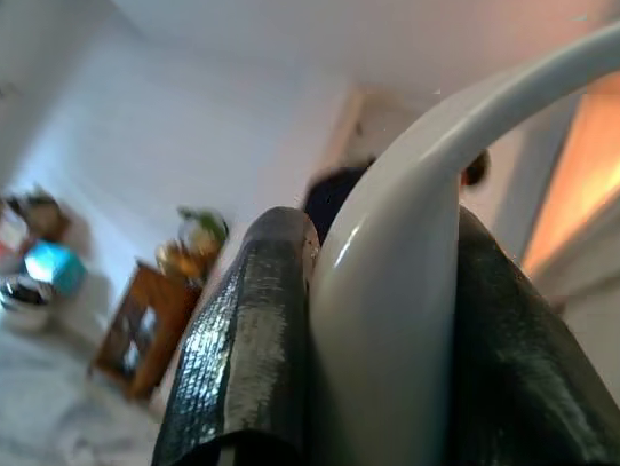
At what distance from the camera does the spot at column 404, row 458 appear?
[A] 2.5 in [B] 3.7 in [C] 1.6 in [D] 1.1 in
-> [A] 2.5 in
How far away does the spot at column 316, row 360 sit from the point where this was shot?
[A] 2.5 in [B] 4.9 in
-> [A] 2.5 in
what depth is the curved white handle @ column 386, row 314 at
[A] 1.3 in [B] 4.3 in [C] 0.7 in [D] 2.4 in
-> [D] 2.4 in
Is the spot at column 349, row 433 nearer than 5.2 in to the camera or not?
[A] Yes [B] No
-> [A] Yes
